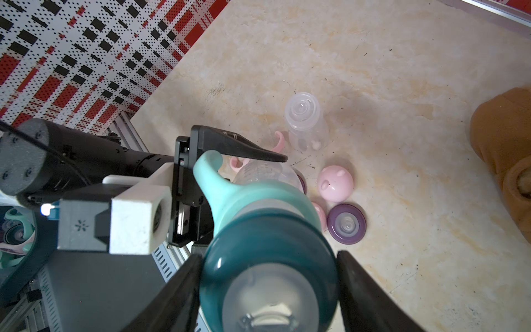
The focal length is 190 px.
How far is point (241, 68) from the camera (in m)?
0.506
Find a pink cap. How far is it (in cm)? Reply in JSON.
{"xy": [334, 179], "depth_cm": 33.1}
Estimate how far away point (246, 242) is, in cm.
7.8
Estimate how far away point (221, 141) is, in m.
0.175
